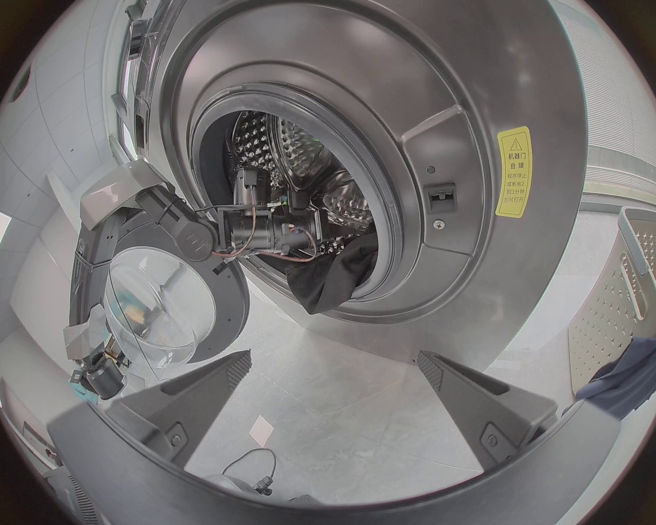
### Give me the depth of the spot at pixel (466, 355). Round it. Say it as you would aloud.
twenty-four centimetres

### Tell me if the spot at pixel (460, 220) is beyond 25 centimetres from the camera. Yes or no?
no

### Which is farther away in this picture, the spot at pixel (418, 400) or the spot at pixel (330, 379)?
the spot at pixel (330, 379)

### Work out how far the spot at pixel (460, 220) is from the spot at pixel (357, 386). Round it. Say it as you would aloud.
fifty-one centimetres

